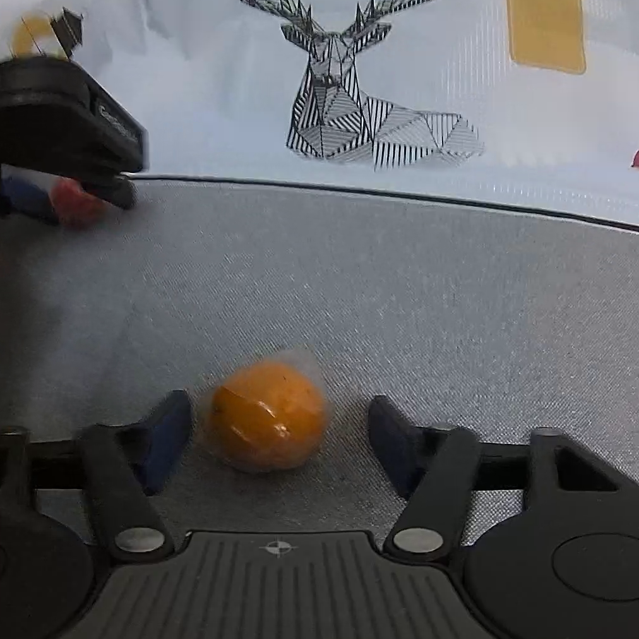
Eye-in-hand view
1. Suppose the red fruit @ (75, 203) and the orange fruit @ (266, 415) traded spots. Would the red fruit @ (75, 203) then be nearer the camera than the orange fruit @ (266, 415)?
yes
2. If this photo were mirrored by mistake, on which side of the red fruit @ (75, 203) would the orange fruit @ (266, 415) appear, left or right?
left
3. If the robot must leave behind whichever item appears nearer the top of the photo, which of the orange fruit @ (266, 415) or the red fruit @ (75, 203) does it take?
the orange fruit
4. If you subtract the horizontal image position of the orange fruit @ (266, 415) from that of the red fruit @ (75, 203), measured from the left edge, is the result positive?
no
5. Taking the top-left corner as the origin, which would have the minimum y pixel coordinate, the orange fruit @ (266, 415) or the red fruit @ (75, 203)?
the red fruit
